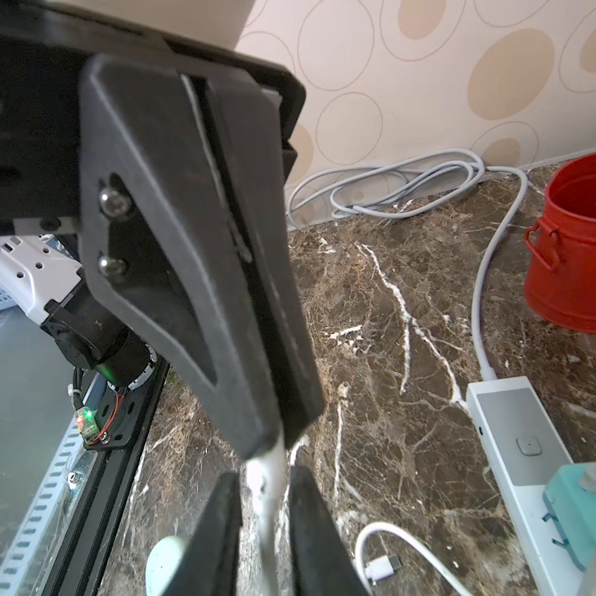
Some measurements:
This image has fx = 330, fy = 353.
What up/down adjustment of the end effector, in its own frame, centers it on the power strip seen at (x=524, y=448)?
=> Down 10.6 centimeters
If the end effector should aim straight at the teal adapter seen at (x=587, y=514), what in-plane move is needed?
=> Right 16.7 centimeters, down 8.3 centimeters
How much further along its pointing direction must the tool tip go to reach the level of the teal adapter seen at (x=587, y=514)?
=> 4.6 centimeters
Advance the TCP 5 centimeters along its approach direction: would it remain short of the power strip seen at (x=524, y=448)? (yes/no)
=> Yes
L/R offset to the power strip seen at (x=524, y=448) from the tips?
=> Right 18.3 centimeters
